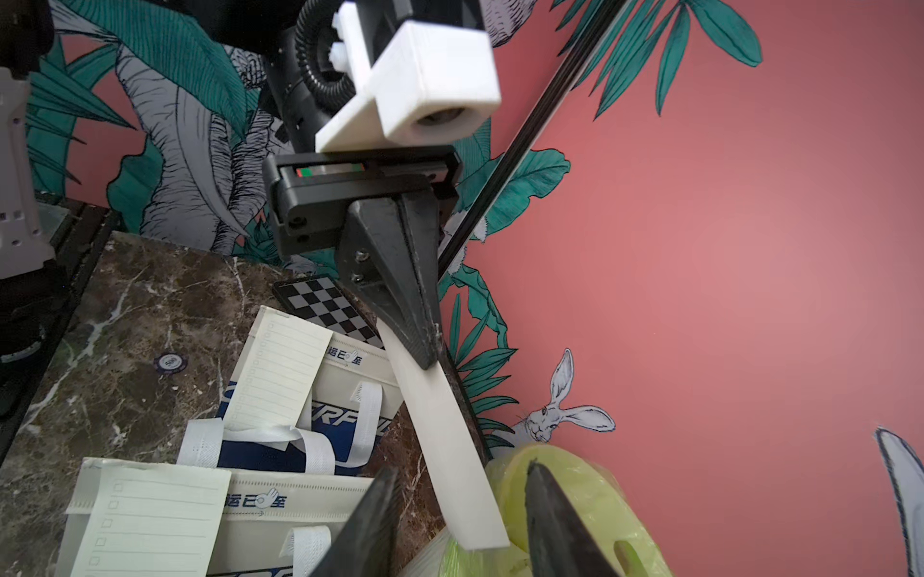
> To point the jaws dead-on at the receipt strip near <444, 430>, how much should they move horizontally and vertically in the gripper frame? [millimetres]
left 7 millimetres, then down 36 millimetres
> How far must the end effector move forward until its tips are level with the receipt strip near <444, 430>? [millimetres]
around 51 millimetres
